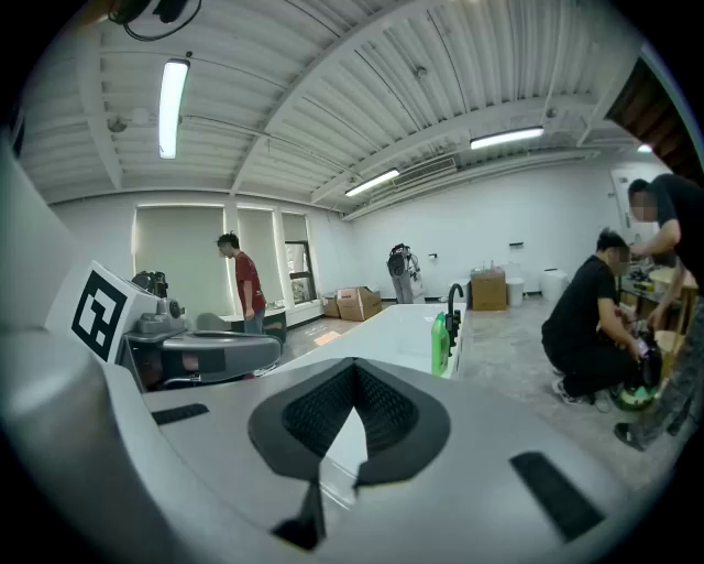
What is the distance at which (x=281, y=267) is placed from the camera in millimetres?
3084

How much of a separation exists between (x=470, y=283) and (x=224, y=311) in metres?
4.261

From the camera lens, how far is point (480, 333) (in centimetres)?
163.2

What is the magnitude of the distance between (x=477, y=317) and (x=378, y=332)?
174.0 cm

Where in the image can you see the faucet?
[451, 305]

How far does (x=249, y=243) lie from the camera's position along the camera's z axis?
2.698 metres

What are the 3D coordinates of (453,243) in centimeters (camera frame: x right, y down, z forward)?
(201.4, -69.7, 304.7)

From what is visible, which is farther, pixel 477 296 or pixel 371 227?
pixel 371 227

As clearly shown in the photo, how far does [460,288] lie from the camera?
2.480ft

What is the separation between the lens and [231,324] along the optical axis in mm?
1674

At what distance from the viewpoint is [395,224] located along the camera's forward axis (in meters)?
3.803

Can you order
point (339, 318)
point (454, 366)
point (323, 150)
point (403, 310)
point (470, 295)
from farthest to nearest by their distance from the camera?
point (339, 318)
point (470, 295)
point (323, 150)
point (403, 310)
point (454, 366)

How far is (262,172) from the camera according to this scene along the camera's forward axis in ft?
7.268

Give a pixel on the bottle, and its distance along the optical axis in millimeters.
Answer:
(440, 345), 493 millimeters

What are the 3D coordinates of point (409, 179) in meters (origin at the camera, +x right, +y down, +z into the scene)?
(1.045, -1.890, 2.795)

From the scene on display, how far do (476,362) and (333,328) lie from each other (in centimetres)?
219.0

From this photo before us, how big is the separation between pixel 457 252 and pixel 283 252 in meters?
3.486

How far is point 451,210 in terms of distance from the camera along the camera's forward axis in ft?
9.755

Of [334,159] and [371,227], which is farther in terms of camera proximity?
[371,227]
